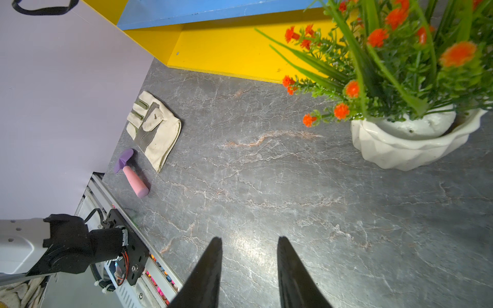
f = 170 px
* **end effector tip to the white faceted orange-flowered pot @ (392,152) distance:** 15.1 centimeters.
